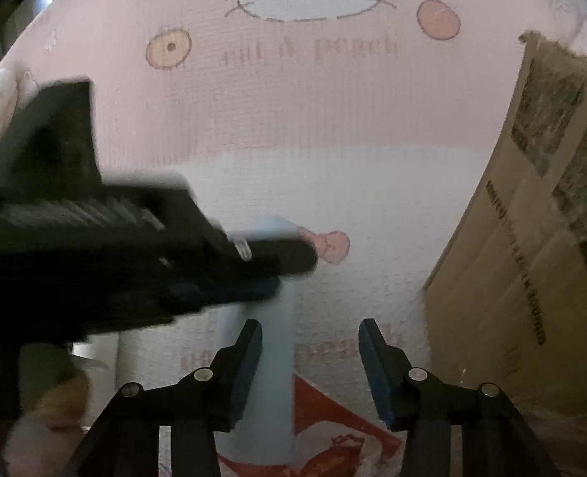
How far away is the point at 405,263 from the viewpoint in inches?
7.52

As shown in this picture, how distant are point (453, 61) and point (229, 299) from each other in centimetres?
34.1

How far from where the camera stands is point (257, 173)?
10.75 inches

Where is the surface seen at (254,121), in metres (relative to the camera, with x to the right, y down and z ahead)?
(-0.048, -0.141, 0.287)

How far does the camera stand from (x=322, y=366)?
157 millimetres

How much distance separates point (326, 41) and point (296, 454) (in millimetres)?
383

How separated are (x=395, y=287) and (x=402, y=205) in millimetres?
86

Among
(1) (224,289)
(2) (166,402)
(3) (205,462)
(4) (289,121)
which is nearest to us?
(3) (205,462)

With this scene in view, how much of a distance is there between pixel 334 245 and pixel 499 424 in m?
0.176

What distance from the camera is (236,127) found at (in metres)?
0.291

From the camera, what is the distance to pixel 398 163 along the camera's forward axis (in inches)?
10.15

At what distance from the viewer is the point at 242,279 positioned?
110 millimetres

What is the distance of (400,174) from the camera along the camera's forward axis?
24.8 cm

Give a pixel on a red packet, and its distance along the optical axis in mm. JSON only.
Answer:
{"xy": [341, 456], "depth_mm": 116}

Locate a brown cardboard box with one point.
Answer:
(537, 268)

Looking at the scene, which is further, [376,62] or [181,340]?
[376,62]

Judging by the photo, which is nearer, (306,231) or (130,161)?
(306,231)

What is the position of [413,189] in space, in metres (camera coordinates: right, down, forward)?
(0.119, -0.051, 0.235)

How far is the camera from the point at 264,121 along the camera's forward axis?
28.6 centimetres
